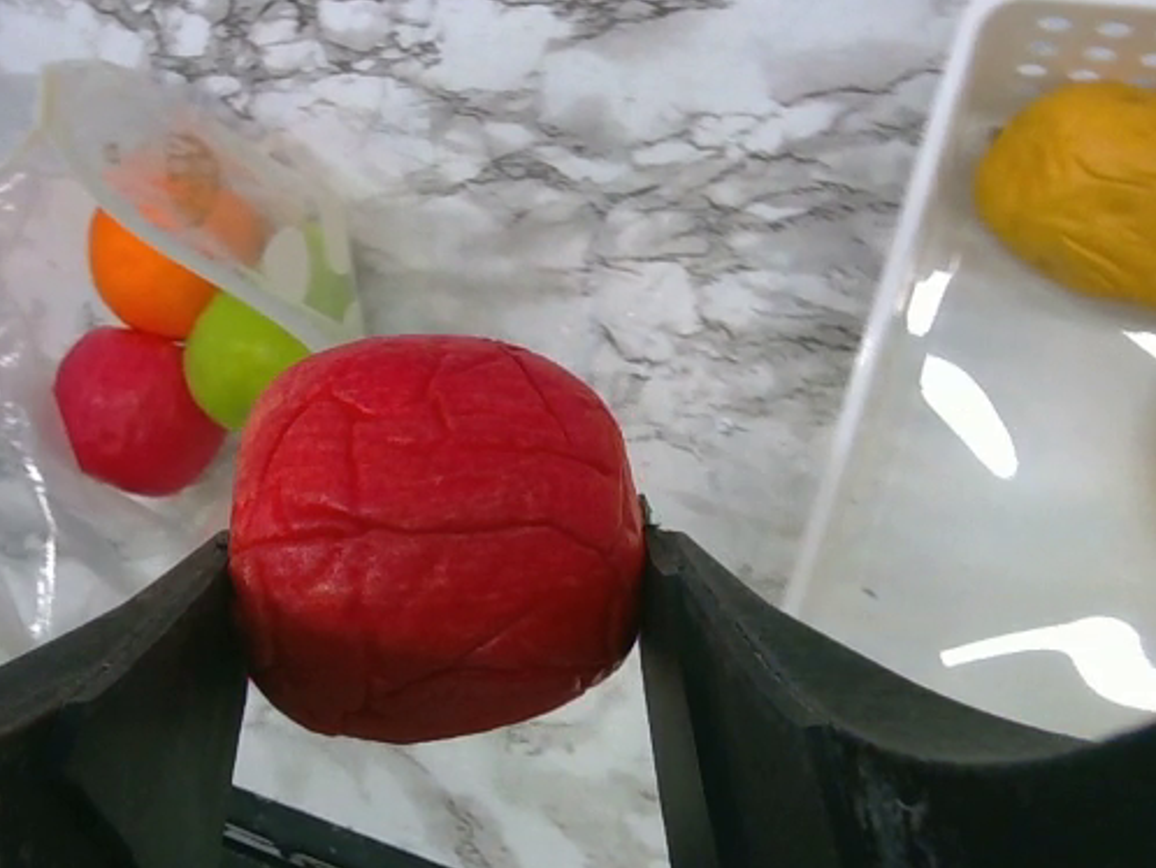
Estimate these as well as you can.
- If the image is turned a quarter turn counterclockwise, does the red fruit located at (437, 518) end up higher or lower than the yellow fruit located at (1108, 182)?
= lower
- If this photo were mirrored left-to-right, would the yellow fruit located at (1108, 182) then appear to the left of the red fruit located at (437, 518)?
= yes
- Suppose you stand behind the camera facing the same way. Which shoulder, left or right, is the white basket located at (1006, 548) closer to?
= right
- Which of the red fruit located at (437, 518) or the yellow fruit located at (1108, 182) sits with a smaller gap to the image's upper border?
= the yellow fruit
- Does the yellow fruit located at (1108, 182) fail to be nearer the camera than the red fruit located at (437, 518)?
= yes
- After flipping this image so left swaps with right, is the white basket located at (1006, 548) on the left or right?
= left
